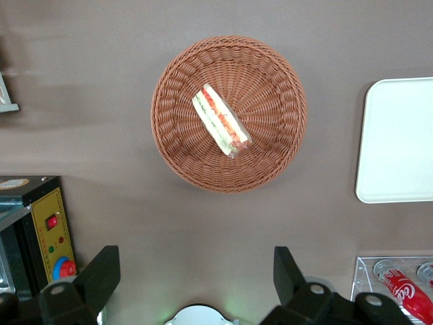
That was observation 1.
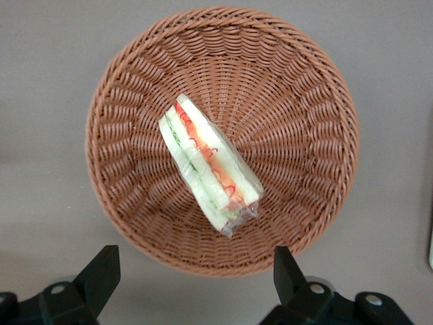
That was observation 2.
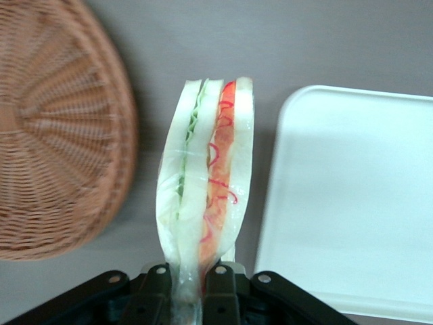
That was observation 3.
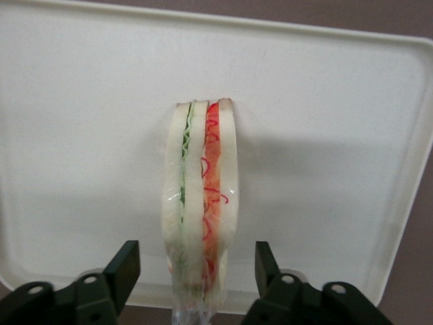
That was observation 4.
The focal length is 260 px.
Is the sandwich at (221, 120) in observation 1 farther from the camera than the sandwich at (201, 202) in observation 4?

Yes

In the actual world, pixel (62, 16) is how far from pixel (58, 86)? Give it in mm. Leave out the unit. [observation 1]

131

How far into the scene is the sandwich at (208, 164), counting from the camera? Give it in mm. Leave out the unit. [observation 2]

242

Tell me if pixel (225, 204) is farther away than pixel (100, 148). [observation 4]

No

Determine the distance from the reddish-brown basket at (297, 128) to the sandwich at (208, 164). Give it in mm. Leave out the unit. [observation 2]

136

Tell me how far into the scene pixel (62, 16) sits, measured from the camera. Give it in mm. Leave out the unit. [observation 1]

498

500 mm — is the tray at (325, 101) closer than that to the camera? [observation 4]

Yes

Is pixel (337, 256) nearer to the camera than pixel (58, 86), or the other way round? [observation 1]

pixel (58, 86)

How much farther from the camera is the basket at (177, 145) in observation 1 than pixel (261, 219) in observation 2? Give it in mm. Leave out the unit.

203

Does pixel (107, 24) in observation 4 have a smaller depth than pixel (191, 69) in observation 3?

Yes

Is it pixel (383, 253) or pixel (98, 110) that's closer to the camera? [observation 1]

pixel (98, 110)

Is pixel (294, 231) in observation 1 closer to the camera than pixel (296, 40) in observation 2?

No

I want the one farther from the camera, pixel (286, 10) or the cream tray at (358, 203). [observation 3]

cream tray at (358, 203)

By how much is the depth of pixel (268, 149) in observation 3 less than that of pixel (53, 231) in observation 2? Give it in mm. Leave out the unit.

79

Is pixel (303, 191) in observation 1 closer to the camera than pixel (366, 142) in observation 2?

No

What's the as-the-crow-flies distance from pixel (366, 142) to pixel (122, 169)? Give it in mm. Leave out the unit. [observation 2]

306

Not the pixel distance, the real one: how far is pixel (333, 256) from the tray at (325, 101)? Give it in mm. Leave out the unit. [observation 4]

149

